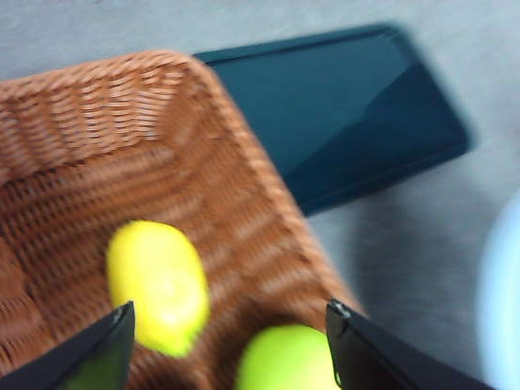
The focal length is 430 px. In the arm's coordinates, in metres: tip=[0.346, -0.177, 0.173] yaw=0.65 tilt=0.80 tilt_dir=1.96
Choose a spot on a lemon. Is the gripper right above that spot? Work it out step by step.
Lemon: at (157, 285)
Where the gripper would land: (169, 366)
Offset right in the picture ≈ -0.015 m
Offset up in the picture ≈ 0.036 m
Picture right, in the arm's axes = (cos(yaw), sin(yaw)) = (cos(0.65), sin(0.65)) = (0.796, 0.605)
Picture up, in the arm's axes = (-sin(yaw), cos(yaw)) = (-0.605, 0.796)
Move = offset right × picture right + offset up × picture up = -0.015 × (0.796, 0.605) + 0.036 × (-0.605, 0.796) = (-0.034, 0.020) m
Target = tip + move = (0.346, -0.177) + (-0.034, 0.020) = (0.312, -0.157) m
Distance to move = √((-0.034)² + 0.020²) = 0.039 m
Lined up (within 0.02 m)? 0.039 ≥ 0.02, so no
